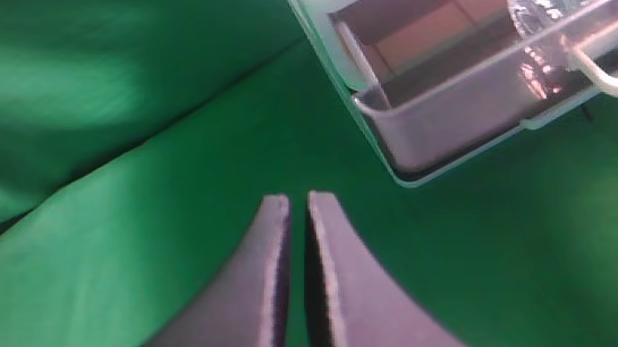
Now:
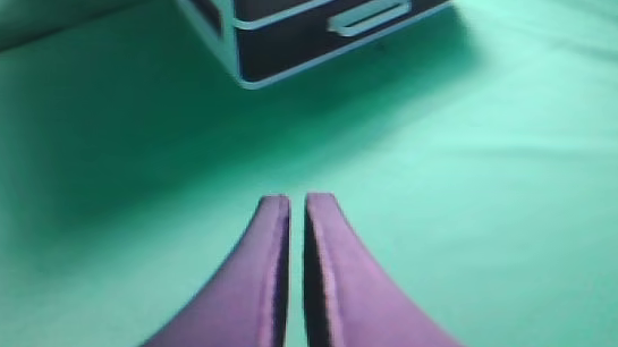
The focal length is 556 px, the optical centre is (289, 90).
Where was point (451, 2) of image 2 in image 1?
out of view
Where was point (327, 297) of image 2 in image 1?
on the gripper
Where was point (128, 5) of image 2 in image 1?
[262, 61]
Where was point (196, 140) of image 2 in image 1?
hidden
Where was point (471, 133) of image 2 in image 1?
out of view
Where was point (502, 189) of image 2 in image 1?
out of view
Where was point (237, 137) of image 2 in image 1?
[394, 262]
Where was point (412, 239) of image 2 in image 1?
out of view
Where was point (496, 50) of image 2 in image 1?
out of view
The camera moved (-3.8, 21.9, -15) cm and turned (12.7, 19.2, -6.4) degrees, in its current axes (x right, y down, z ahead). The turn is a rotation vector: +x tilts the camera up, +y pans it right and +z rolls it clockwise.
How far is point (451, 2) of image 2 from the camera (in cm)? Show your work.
Match in image 1: out of view, so can't triangulate
Depth by eye ≈ 79.7 cm
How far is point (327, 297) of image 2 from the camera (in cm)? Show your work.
Match in image 1: it moves with the camera, so can't triangulate
Depth by eye ≈ 7.9 cm
